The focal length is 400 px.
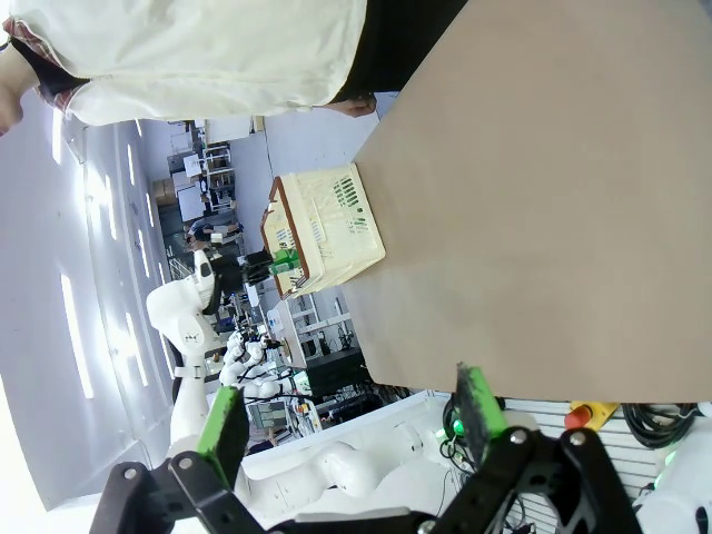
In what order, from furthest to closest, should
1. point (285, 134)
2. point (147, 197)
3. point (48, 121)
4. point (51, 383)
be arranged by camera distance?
point (147, 197) > point (285, 134) > point (48, 121) > point (51, 383)

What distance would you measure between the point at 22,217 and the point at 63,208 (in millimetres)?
919

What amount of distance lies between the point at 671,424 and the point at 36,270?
3469 millimetres

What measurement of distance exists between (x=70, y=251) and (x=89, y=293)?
506 mm

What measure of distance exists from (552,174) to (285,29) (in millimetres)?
468

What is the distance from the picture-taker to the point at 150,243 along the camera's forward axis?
5.14m

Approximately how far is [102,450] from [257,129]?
4.21 m

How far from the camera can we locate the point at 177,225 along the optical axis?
208.48 inches

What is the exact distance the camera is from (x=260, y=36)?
563 mm

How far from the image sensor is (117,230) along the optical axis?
4664 millimetres

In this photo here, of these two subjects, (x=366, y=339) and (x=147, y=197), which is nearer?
(x=366, y=339)

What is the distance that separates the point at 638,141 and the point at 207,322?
2.776 feet

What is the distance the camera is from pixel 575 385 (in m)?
0.51

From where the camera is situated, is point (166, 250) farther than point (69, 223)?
Yes

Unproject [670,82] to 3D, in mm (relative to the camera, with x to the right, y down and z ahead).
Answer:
(313, -192, 281)

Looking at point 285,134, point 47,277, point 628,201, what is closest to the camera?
point 628,201

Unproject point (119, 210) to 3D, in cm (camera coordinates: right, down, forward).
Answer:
(-315.2, -84.9, 468.3)

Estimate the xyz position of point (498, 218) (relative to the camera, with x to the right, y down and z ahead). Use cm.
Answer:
(21.7, -8.6, 58.6)

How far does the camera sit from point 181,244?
5329 mm

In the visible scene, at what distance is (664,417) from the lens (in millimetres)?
459

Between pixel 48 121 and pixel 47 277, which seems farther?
pixel 48 121

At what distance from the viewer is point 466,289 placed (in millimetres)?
708

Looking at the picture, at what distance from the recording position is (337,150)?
10.039ft
